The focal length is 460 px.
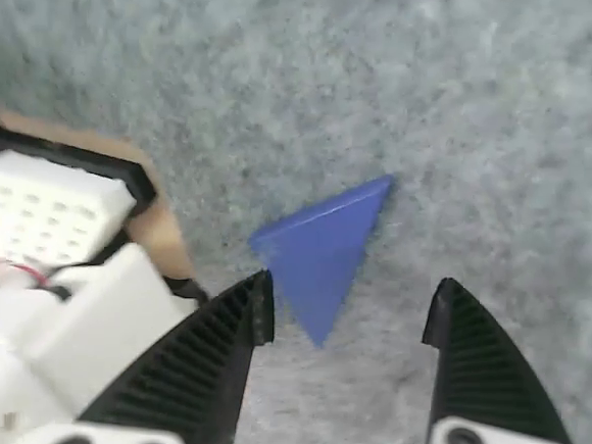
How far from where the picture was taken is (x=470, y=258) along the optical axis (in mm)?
137

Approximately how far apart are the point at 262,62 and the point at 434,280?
8.4 cm

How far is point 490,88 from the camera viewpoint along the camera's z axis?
0.364ft

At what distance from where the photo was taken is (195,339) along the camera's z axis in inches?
3.89

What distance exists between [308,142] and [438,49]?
0.04 metres

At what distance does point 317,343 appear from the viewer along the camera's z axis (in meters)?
0.16

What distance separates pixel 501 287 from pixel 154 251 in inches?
4.92

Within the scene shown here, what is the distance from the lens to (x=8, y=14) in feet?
0.46

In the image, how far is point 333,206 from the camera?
0.13m

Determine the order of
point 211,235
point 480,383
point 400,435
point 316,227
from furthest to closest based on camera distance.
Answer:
point 400,435 > point 211,235 > point 316,227 > point 480,383

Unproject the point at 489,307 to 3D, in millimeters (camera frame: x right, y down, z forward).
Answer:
(61, 27, 144)

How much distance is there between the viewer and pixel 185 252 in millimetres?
176

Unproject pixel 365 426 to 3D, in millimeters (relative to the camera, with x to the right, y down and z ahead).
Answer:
(29, 85, 193)

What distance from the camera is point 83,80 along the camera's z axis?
5.68 inches

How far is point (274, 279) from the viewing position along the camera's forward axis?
153 mm

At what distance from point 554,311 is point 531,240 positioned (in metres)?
0.03

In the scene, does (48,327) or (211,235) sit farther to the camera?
(211,235)

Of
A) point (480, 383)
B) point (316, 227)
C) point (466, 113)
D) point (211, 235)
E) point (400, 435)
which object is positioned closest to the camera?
point (480, 383)

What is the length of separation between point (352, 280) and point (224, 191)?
51mm

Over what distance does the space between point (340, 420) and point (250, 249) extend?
8.9 centimetres

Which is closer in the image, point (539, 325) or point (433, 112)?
point (433, 112)

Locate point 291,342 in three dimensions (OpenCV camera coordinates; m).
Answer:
(-0.002, 0.047, 0.179)

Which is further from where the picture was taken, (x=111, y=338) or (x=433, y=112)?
(x=111, y=338)
